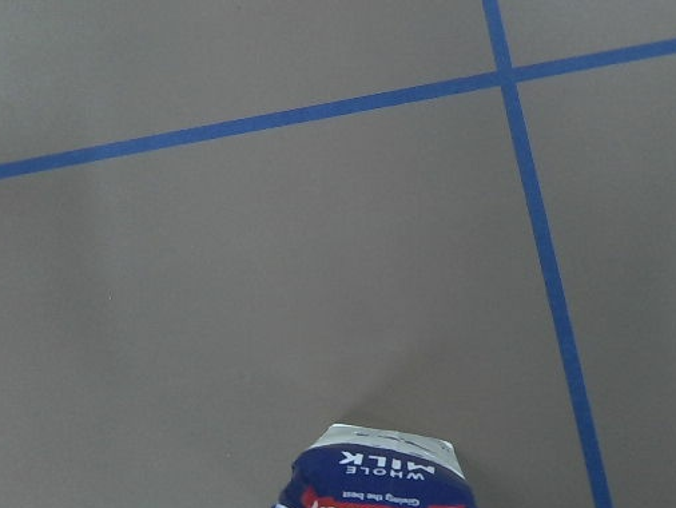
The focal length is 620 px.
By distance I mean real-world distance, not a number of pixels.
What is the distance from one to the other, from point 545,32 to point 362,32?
0.391 ft

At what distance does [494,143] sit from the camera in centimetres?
39.3

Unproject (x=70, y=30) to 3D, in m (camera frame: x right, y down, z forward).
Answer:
(-0.180, -0.151, 0.436)

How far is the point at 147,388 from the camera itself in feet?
1.271

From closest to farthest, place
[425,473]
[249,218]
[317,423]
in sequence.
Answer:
[425,473] → [317,423] → [249,218]

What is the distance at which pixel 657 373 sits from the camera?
0.358m

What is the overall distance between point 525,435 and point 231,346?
18.6 cm

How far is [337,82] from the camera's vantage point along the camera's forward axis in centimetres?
41.1

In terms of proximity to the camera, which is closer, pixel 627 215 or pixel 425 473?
pixel 425 473

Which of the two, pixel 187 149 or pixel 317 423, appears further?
pixel 187 149

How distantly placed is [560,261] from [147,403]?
0.268 meters

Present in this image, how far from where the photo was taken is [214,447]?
1.236ft

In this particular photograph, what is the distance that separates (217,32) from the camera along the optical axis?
1.396ft

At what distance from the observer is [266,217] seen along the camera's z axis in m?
0.399

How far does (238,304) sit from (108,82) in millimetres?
174

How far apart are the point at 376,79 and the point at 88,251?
0.706 ft

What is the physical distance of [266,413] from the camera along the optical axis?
37.7cm

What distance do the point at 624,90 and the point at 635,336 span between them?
15.6cm

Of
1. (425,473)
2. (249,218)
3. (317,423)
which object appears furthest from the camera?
(249,218)

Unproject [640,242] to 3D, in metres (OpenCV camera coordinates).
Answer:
(0.186, -0.007, 0.373)

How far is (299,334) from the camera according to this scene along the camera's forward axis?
0.384m

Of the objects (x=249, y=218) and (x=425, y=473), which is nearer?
(x=425, y=473)

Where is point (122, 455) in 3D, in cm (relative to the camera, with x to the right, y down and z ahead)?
(-13.1, 12.3, 38.1)
